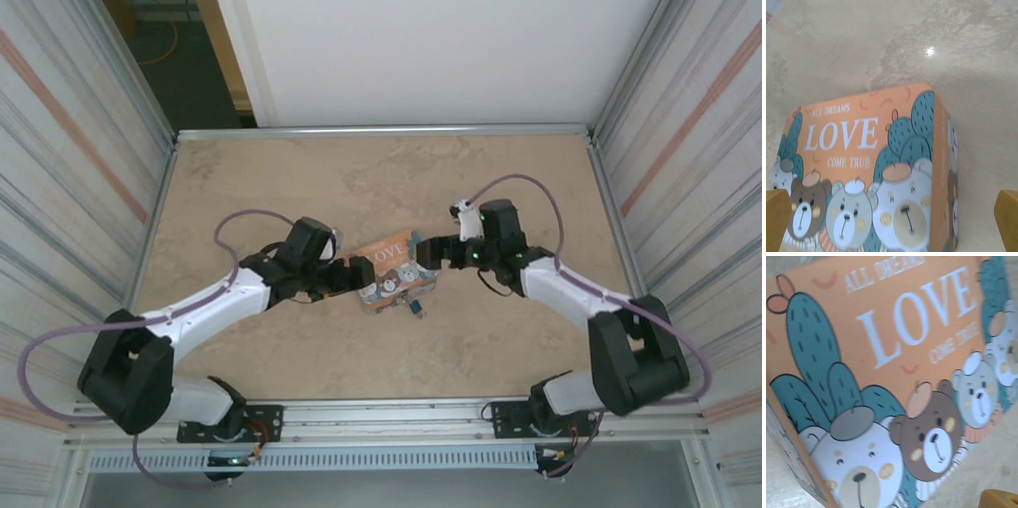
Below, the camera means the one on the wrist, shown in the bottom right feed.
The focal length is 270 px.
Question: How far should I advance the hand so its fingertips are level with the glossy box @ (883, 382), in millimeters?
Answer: 48 millimeters

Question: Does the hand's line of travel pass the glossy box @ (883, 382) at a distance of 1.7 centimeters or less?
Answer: no

